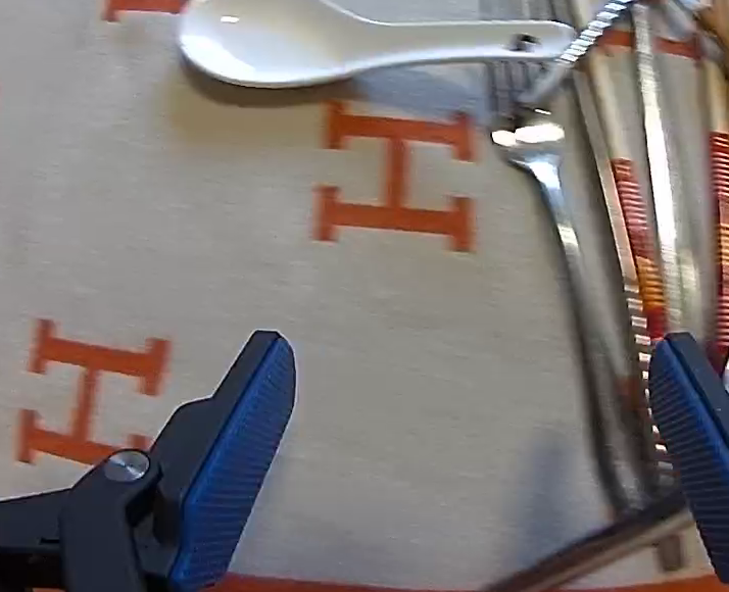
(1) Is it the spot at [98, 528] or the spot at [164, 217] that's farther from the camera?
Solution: Farther: the spot at [164, 217]
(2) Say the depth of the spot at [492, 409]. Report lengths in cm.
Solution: Its depth is about 16.9 centimeters.
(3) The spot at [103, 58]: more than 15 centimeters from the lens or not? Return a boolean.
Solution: True
